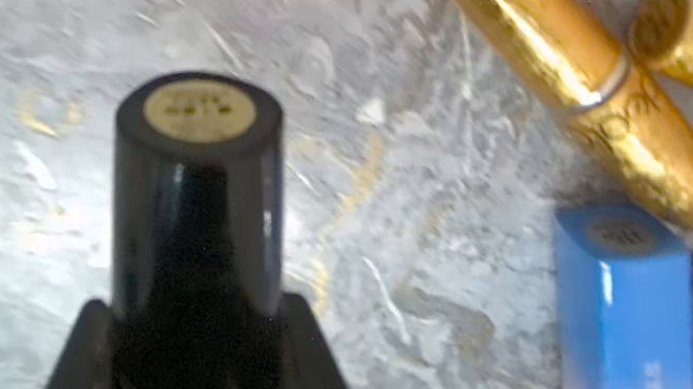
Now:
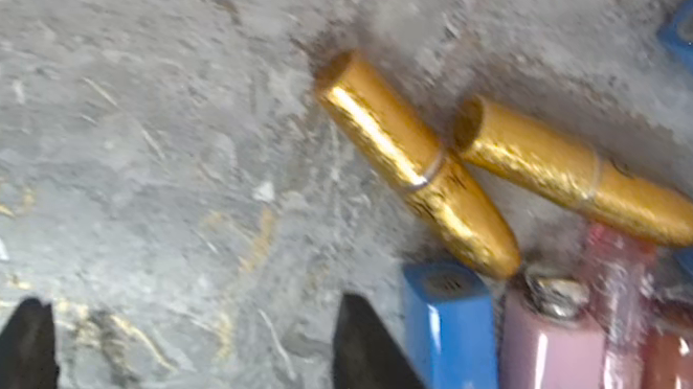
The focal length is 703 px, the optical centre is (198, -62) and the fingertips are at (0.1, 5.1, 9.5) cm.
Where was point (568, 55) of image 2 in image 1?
out of view
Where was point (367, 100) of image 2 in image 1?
out of view
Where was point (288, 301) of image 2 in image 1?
[402, 249]
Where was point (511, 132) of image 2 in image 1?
out of view
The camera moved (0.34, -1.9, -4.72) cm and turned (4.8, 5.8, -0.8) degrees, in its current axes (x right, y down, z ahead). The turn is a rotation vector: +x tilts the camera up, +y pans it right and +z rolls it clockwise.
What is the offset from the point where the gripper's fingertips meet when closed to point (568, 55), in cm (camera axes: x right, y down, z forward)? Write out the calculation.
Match in image 1: out of view, so can't triangulate
Depth by eye: about 21.0 cm
Right of the camera: about 11.1 cm
Down from the camera: about 3.3 cm
Offset = (right, down, depth) - fingertips = (11.1, 3.3, 21.0) - (0.1, 5.1, 9.5) = (11.0, -1.8, 11.5) cm
Between the fingers? no
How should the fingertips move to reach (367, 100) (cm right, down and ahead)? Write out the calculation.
Match in image 1: out of view, so can't triangulate
Depth by eye: about 19.0 cm
Right of the camera: about 4.6 cm
Down from the camera: about 4.1 cm
Offset = (right, down, depth) - fingertips = (4.6, 4.1, 19.0) - (0.1, 5.1, 9.5) = (4.5, -1.0, 9.5) cm
Between the fingers? no
